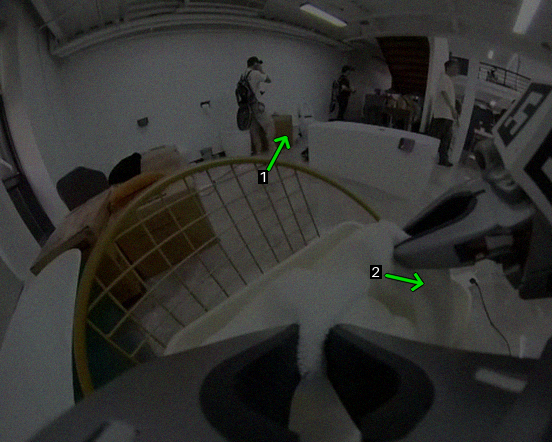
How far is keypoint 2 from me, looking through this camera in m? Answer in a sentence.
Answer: From the lens, keypoint 2 is about 0.13 metres away.
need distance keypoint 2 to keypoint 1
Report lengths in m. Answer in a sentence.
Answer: Measured in 3D, the distance from keypoint 2 to keypoint 1 is 3.79 metres.
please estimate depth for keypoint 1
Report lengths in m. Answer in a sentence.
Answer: The picture puts keypoint 1 at a depth of 3.47 metres.
